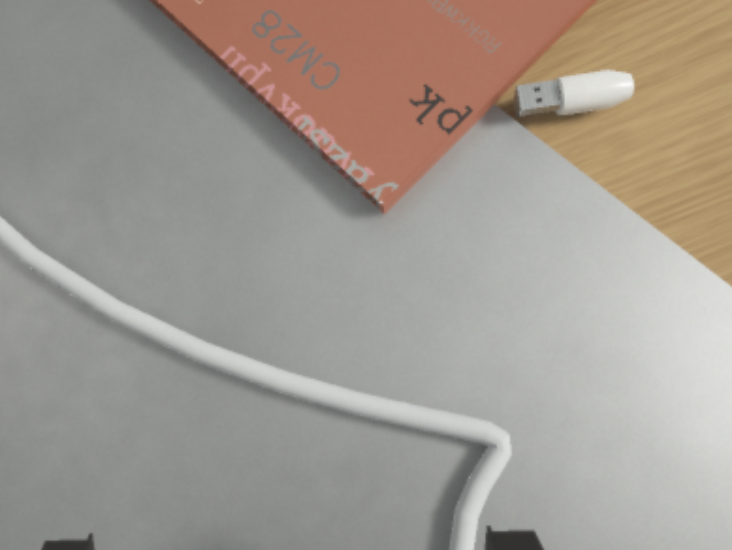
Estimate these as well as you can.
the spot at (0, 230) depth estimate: 0.231 metres
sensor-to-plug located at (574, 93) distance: 0.226 metres
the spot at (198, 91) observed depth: 0.245 metres
